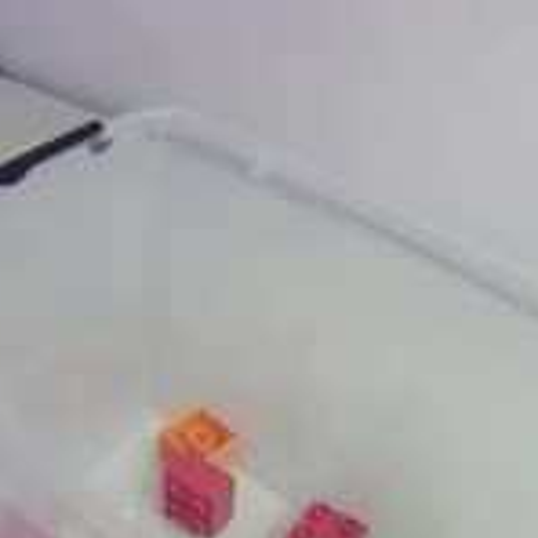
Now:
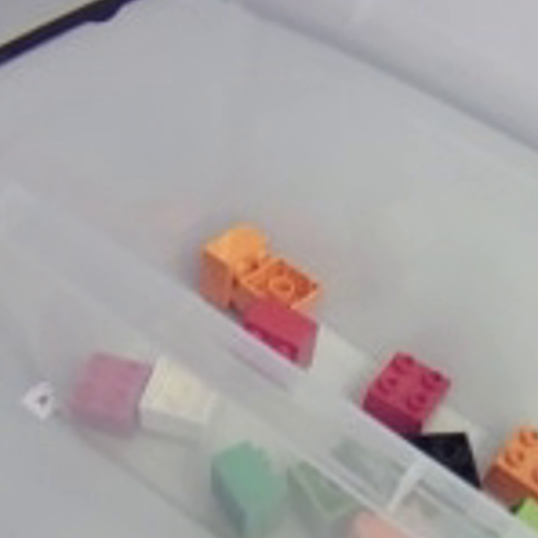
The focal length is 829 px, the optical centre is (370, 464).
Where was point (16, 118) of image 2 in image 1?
out of view
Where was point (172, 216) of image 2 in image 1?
[92, 371]
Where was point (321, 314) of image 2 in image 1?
[240, 463]
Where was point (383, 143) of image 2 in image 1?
[291, 295]
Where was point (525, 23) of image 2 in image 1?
[453, 158]
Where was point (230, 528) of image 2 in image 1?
out of view
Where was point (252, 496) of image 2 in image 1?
out of view
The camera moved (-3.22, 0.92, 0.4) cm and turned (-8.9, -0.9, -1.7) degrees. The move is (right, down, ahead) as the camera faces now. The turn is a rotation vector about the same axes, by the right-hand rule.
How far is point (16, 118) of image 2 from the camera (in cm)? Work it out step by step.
In image 1: out of view, so can't triangulate
Depth by eye ≈ 26.8 cm
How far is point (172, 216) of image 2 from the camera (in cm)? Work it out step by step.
In image 1: (92, 371)
Lens distortion: too large to triangulate
Depth by eye ≈ 38.3 cm
